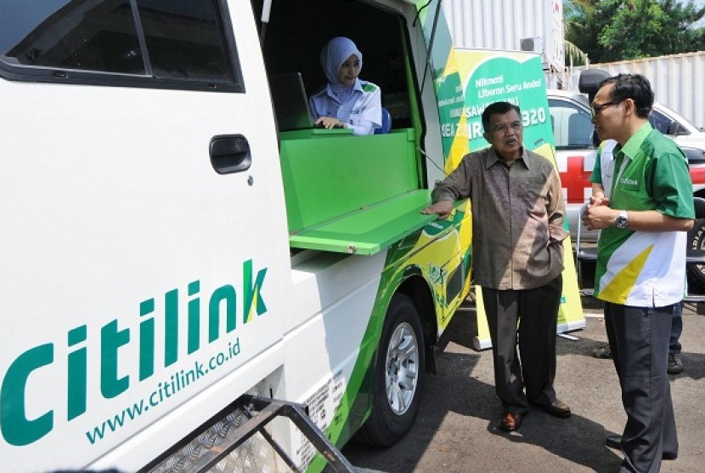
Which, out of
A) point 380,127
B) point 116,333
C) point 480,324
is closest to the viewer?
point 116,333

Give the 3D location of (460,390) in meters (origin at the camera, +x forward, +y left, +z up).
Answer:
(4.04, -0.69, -0.98)

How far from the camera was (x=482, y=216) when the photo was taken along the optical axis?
343cm

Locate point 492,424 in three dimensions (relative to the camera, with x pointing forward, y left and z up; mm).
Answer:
(3596, -794, -1064)

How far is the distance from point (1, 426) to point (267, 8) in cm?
152

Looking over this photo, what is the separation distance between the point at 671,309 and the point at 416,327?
49.4 inches

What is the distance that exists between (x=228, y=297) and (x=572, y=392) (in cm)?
290

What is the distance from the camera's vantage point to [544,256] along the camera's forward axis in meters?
3.34

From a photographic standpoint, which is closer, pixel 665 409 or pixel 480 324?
pixel 665 409

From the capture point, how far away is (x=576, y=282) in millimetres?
4754

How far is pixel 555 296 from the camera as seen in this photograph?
136 inches

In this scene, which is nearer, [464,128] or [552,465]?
[552,465]

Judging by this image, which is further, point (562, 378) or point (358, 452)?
point (562, 378)

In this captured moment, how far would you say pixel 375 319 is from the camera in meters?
2.85

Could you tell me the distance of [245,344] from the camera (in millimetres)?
1880

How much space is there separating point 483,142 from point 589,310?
2.02 meters

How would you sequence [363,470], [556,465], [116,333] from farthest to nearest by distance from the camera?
[556,465] → [363,470] → [116,333]

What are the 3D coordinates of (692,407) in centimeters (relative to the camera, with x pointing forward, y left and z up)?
(369, -198, -100)

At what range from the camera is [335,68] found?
3.83 metres

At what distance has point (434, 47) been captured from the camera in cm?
386

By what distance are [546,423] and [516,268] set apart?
0.94m

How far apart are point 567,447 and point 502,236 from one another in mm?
1149

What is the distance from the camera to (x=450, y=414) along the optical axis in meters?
3.72
